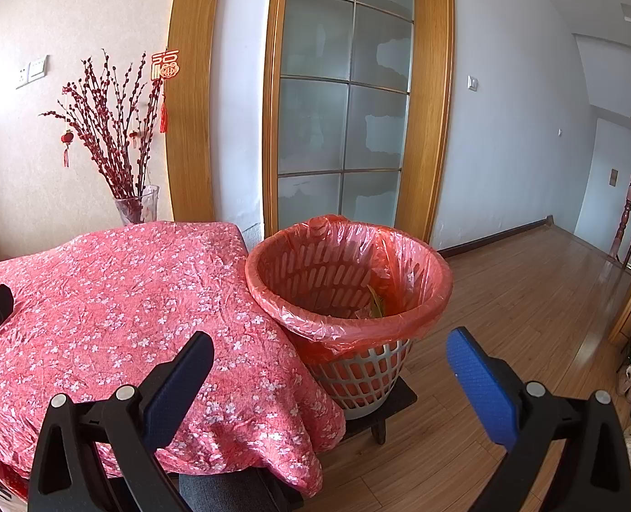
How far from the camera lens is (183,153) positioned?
0.859 meters

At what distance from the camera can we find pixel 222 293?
32.4 cm

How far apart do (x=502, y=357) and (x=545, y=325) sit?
49.1 cm

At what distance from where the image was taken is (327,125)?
54.11 inches

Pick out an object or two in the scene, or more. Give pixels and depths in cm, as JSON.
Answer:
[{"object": "white slatted waste basket", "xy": [359, 374], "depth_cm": 33.6}]

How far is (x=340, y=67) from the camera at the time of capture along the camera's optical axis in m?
1.230

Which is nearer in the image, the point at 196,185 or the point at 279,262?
the point at 279,262

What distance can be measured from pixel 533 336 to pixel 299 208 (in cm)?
148.6

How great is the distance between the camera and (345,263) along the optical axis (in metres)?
0.521

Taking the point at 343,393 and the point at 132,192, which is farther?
the point at 132,192

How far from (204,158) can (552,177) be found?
3457 millimetres

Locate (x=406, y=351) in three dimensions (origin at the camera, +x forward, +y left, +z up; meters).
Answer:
(0.360, -0.124, -0.134)

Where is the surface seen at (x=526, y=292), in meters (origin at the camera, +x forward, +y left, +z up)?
(1.471, -1.398, -0.253)

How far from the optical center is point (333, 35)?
1.119 m

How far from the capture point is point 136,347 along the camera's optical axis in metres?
0.238

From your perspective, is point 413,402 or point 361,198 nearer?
point 413,402

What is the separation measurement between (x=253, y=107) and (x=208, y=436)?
100.3 centimetres

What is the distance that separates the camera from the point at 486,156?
1.589 meters
